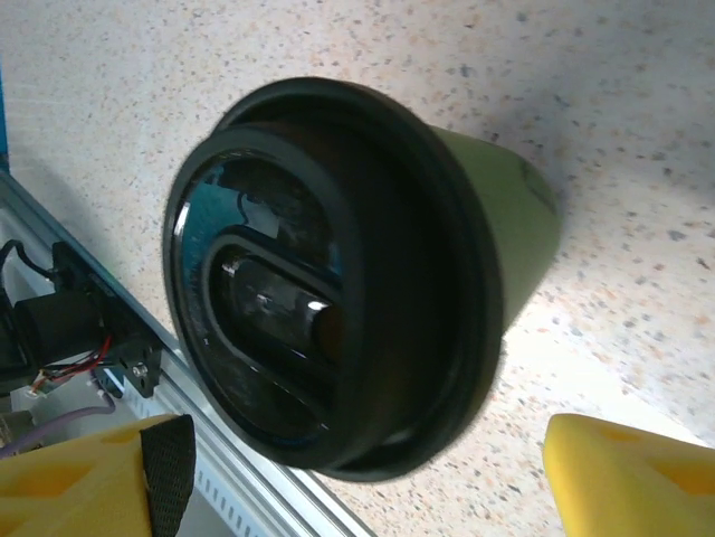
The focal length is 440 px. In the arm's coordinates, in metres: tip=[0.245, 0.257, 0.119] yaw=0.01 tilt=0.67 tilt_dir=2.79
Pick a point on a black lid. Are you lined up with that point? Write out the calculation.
Black lid: at (318, 228)
Where the gripper would land, going straight down: (365, 435)
Gap right in the picture ≈ -0.004 m
Gap up in the picture ≈ 0.044 m
Picture right, in the arm's axes = (cos(yaw), sin(yaw)) = (cos(0.01), sin(0.01)) = (1.000, 0.010)
Picture up, in the arm's axes = (-sin(yaw), cos(yaw)) = (-0.010, 1.000)
Move = gap right · picture right + gap up · picture up = -0.004 · (1.000, 0.010) + 0.044 · (-0.010, 1.000) = (-0.004, 0.044) m
Target = tip + move = (0.245, 0.257) + (-0.004, 0.044) = (0.241, 0.301) m
Distance to move = √((-0.004)² + 0.044²) = 0.044 m
Lined up (within 0.02 m)? 0.044 ≥ 0.02, so no
